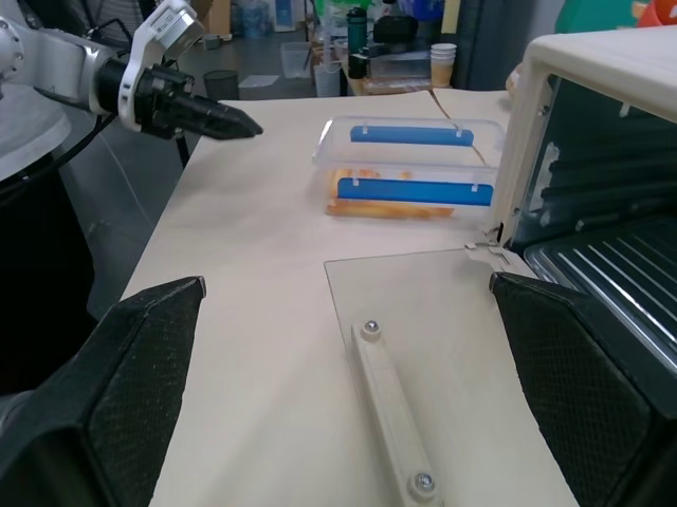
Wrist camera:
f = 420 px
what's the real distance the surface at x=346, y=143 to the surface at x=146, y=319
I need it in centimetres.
47.0cm

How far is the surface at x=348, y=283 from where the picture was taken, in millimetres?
356mm

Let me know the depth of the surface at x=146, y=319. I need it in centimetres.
7.2cm

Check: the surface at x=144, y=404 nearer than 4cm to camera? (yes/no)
no

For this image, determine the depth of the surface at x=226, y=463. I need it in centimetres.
23.8cm

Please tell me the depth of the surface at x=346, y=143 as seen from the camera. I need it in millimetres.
516mm

